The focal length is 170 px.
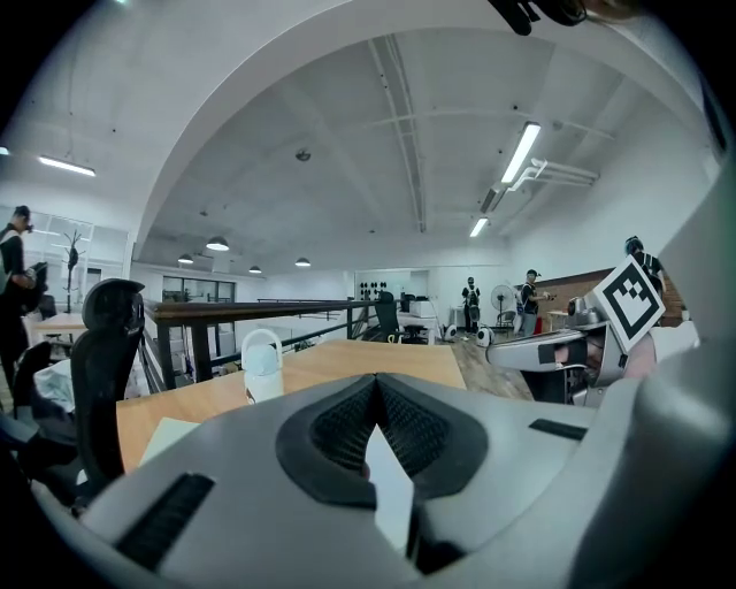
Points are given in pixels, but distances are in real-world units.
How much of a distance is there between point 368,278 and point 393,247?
138.6 cm

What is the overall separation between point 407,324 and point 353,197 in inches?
122.97

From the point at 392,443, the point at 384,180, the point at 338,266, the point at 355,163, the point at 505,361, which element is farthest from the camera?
the point at 338,266

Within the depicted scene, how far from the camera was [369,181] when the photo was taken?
3.284 metres

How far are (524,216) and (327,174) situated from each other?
4778mm

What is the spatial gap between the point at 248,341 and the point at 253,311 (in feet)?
1.664

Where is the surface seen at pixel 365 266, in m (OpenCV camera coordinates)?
(-0.176, -0.845, 5.806)

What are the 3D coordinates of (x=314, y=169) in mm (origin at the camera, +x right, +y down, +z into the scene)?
(-1062, -2321, 2838)

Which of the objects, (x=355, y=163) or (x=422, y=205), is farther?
(x=422, y=205)

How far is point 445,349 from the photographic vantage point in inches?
36.99

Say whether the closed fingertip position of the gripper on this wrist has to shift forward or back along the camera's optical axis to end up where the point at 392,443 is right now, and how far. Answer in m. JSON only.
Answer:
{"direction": "back", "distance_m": 0.023}

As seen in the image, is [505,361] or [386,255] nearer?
[505,361]

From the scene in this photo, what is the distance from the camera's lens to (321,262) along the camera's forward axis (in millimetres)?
5962

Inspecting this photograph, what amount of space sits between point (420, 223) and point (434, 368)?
5118mm

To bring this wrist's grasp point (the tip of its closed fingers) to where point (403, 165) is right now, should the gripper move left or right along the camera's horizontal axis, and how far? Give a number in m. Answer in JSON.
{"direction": "right", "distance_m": 0.601}

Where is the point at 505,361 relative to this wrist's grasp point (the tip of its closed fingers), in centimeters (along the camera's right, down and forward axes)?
(13.3, 2.1, 3.8)

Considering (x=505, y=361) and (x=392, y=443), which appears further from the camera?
(x=505, y=361)

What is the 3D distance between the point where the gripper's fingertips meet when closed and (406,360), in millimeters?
751

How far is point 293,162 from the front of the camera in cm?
259.9

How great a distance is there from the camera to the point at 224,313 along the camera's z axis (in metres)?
0.602

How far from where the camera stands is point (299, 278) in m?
6.102

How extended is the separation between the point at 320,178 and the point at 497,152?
333.3 centimetres

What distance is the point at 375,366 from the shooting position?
0.720 metres

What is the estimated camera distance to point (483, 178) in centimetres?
284.7

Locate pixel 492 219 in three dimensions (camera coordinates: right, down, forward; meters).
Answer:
(3.097, -1.831, 3.693)

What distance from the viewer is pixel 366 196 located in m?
3.770

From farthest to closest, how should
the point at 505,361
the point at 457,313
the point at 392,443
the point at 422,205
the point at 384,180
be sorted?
the point at 457,313
the point at 422,205
the point at 384,180
the point at 505,361
the point at 392,443
